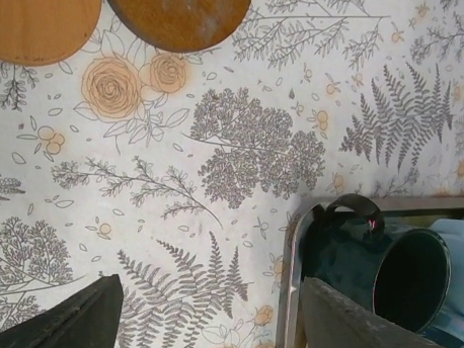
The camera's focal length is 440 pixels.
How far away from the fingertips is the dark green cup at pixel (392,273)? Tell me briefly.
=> 28.2 centimeters, roughly.
